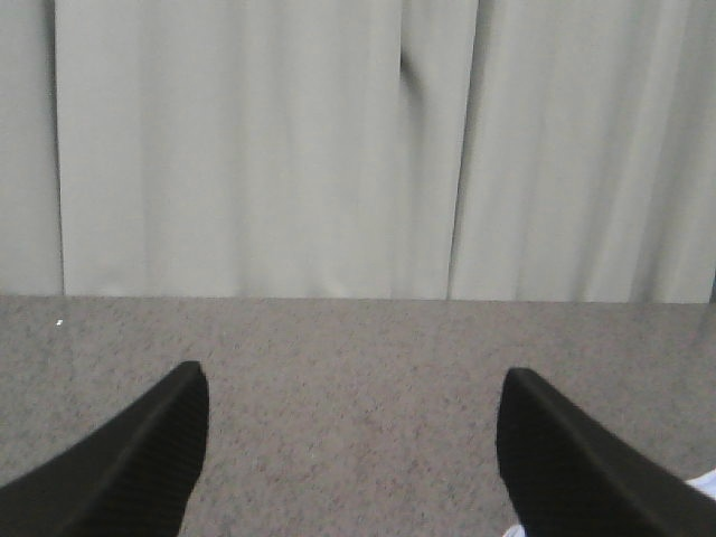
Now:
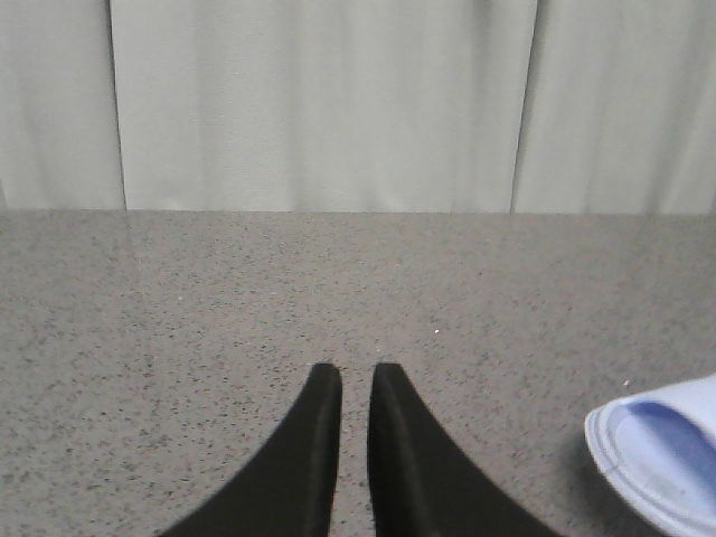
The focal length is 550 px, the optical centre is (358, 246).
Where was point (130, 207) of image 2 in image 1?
[68, 293]
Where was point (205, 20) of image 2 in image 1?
[156, 118]
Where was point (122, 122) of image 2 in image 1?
[66, 209]
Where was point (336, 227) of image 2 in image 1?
[278, 315]
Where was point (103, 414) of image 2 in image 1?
hidden
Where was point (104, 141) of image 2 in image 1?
[47, 227]
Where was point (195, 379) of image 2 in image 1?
hidden
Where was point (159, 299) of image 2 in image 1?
[92, 400]
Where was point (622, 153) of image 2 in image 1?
[549, 246]
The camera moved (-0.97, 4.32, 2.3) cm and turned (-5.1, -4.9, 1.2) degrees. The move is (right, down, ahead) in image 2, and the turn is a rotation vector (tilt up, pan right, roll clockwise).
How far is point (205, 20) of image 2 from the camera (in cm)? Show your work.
In image 1: (156, 118)
Lens distortion: small
Without the rotation = (156, 118) rotated by (5.1, 4.9, -1.2) degrees = (201, 73)
Parallax in y = 73 − 20 = 53 px
Pixels from centre = 73 − 246 = -173 px
Depth = (focal length × move down − pixels from centre × move ahead) / parallax = (550 × 4.32 − (-173) × 2.3) / 53 = (2376 − (-397.9)) / 53 = 2773.9 / 53 = 52.3 cm
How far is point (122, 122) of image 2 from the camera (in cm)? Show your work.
In image 1: (66, 209)
Lens distortion: small
Without the rotation = (66, 209) rotated by (5.1, 4.9, -1.2) degrees = (120, 167)
Parallax in y = 167 − 122 = 45 px
Pixels from centre = 167 − 246 = -79 px
Depth = (focal length × move down − pixels from centre × move ahead) / parallax = (550 × 4.32 − (-79) × 2.3) / 45 = (2376 − (-181.7)) / 45 = 2557.7 / 45 = 56.8 cm
